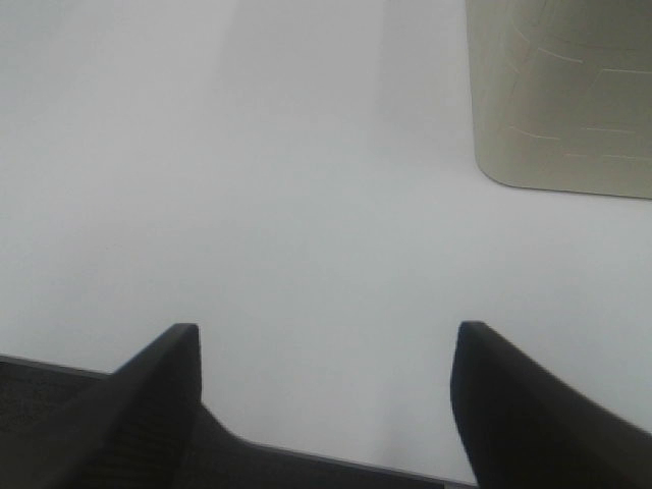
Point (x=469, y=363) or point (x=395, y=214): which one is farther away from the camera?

point (x=395, y=214)

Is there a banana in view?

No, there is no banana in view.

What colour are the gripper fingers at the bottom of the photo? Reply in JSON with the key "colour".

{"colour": "black"}

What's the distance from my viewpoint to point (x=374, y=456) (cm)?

30.0 cm

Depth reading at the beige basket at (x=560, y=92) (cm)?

31.8 cm

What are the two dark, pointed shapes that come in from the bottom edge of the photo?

They are the fingers of the gripper.

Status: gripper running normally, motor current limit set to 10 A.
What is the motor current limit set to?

The motor current limit is set to 10 A.

